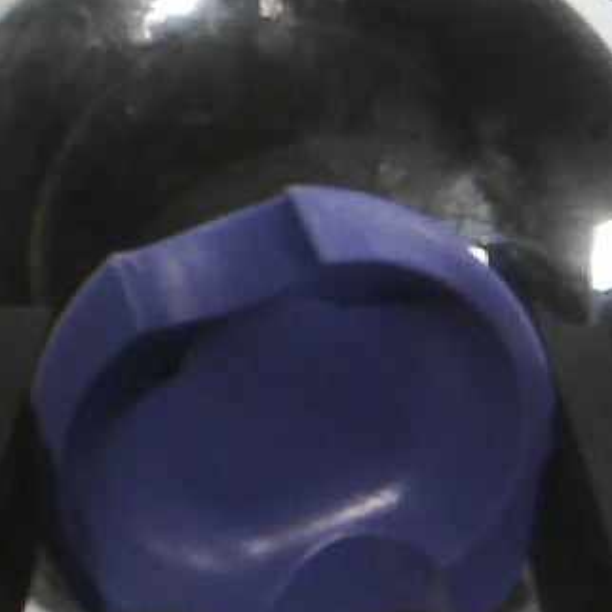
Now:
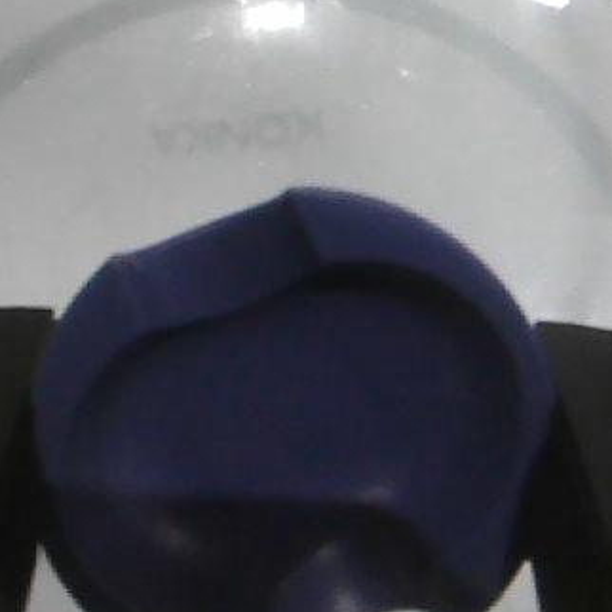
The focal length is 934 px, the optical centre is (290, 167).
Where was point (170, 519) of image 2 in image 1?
moved
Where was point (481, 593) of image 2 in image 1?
on the gripper
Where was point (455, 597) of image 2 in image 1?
on the gripper
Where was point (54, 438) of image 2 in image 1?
on the gripper
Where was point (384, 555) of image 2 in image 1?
moved
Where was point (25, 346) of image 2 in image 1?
on the gripper
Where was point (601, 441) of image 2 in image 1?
on the gripper
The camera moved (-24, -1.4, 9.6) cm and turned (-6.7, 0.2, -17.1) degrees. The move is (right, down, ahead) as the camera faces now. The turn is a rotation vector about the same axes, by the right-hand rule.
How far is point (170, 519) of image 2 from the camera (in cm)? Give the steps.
Match in image 1: it moved, so can't triangulate
Estimated depth ≈ 8.8 cm
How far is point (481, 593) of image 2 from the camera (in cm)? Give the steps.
Match in image 1: it moves with the camera, so can't triangulate
Estimated depth ≈ 9.2 cm
